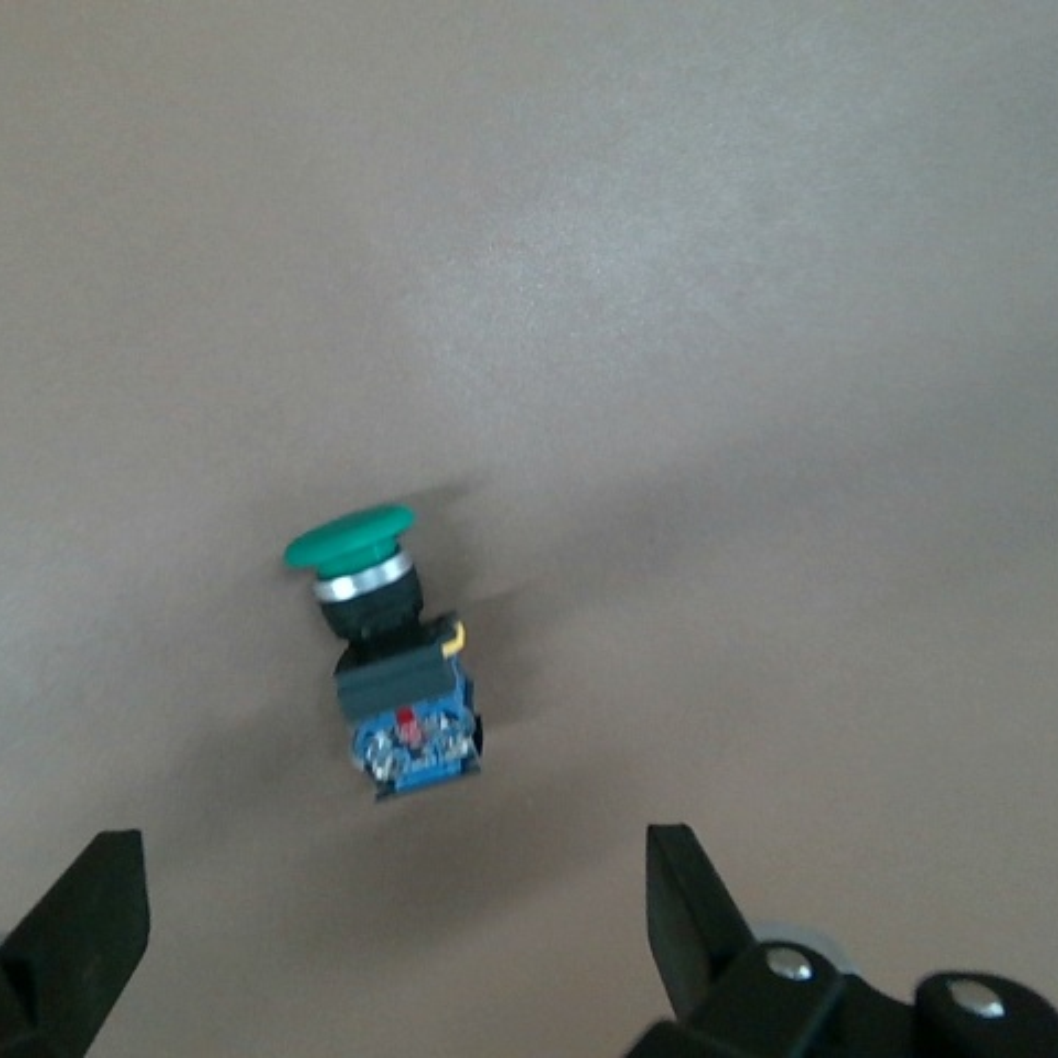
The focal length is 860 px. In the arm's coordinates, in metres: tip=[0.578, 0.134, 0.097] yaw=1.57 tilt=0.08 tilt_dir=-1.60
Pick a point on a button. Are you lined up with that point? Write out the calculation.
Button: pixel (389, 655)
Spot straight below the gripper: (432, 713)
Offset right in the picture ≈ -0.012 m
Offset up in the picture ≈ 0.017 m
Picture right, in the arm's axes = (cos(yaw), sin(yaw)) = (cos(1.57), sin(1.57)) = (0.001, 1.000)
Picture up, in the arm's axes = (-sin(yaw), cos(yaw)) = (-1.000, 0.001)
Move = offset right × picture right + offset up × picture up = -0.012 × (0.001, 1.000) + 0.017 × (-1.000, 0.001) = (-0.017, -0.012) m
Target = tip + move = (0.578, 0.134) + (-0.017, -0.012) = (0.561, 0.122) m
Length of the move = √((-0.017)² + (-0.012)²) = 0.021 m
Lined up (within 0.02 m)? 0.021 ≥ 0.02, so no
